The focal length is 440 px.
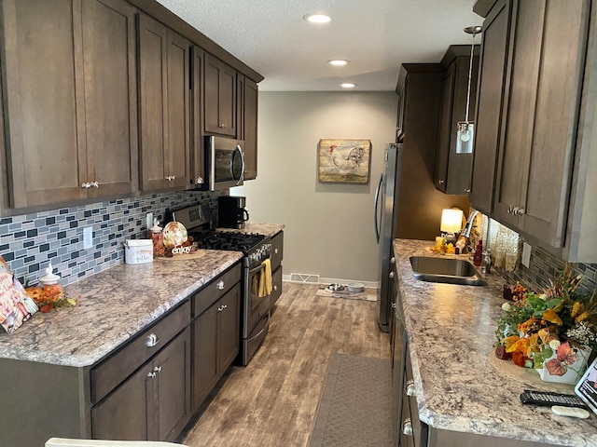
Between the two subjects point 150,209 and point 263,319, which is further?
point 263,319

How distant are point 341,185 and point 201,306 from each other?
3362 millimetres

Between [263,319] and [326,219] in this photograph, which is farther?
[326,219]

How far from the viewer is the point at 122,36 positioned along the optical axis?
2186 mm

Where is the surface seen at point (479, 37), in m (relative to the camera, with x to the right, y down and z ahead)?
(1.18, -1.21, 2.87)

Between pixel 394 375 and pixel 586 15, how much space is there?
2.11 meters

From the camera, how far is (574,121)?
46.9 inches

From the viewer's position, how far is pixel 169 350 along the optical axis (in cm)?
215

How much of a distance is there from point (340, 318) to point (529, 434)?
11.4ft

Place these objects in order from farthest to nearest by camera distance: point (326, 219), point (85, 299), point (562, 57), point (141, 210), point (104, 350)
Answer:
point (326, 219) > point (141, 210) > point (85, 299) > point (104, 350) > point (562, 57)

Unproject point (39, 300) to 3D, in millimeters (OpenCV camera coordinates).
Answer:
(-1075, 320, 1839)

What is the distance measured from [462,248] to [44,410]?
2.88m

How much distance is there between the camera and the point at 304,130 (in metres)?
5.56

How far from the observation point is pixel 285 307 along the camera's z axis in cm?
485

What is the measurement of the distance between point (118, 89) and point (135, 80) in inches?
7.0

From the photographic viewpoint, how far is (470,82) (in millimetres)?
3197

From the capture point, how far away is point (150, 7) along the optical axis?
92.7 inches

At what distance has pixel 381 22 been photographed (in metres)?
2.65

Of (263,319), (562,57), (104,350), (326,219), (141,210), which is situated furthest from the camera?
(326,219)

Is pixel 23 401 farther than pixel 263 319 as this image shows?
No

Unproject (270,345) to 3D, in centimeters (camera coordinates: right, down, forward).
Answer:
(-25, 106, 384)

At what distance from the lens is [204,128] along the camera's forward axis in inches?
127

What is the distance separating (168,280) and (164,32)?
4.74 feet
